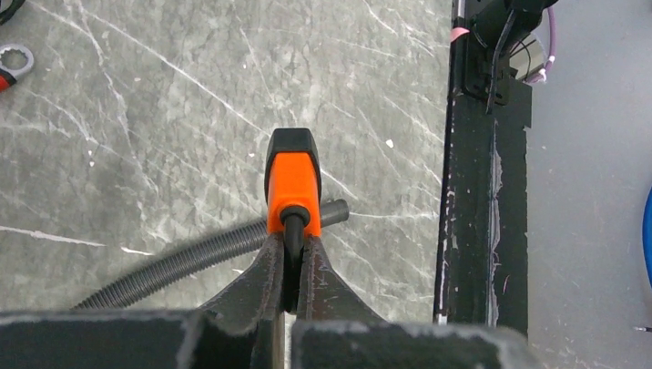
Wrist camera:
- What's the depth to the point at column 496, row 312? Give it in centimetres.
- 44.3 centimetres
- For this image, determine the depth of the point at column 261, row 294. Give it in centimetres.
- 8.7 centimetres
- Any idea how far the point at column 129, row 25 is from the point at column 325, row 288? Give it in centimetres.
- 40.3 centimetres
- What's the range from the camera to the point at column 443, row 55? Give it in centimetres.
- 52.3 centimetres
- When you look at this photo, can you tell me which of the two, the point at column 129, row 25 or the point at column 643, row 92, is positioned farther away from the camera that took it?
- the point at column 643, row 92
- Say whether the point at column 325, row 288 sits closer to the lens than the point at column 635, row 45 does.
- yes
- I'd like to know the distance between the point at column 261, row 294 and the point at column 496, row 312. Give it in centimetres.
- 42.9 centimetres
